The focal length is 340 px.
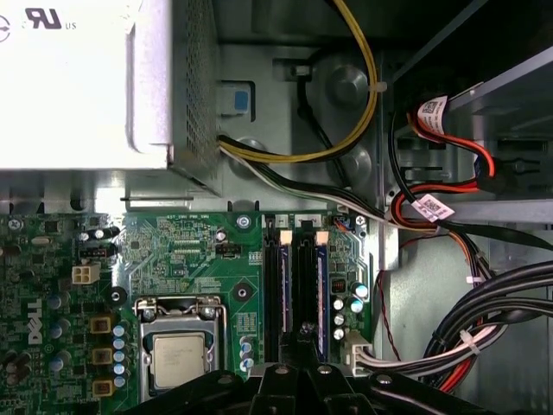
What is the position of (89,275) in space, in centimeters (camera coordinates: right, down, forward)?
(-10.5, 3.6, 19.0)

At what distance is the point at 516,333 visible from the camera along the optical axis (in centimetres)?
24.7

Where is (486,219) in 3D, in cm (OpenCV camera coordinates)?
(7.9, 0.3, 12.8)

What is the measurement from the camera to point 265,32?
204 mm

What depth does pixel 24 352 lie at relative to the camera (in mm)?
198

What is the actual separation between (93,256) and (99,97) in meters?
0.152

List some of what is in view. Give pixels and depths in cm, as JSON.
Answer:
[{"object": "thin stick", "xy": [320, 290], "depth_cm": 19.8}, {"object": "processor socket", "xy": [179, 354], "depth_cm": 20.0}]

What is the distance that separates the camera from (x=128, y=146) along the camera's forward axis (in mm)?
67

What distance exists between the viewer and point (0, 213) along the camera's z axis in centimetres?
19.8

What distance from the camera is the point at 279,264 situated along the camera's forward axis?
203mm

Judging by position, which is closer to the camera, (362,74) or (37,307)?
(37,307)

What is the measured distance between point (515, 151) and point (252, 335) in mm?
213

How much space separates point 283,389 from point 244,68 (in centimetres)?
19.1

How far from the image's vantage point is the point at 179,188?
0.126 meters

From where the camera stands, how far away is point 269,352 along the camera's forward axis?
8.10 inches

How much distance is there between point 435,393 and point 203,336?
141 millimetres

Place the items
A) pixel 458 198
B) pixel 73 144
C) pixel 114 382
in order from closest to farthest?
pixel 73 144
pixel 458 198
pixel 114 382

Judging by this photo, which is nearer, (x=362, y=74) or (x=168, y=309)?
(x=168, y=309)
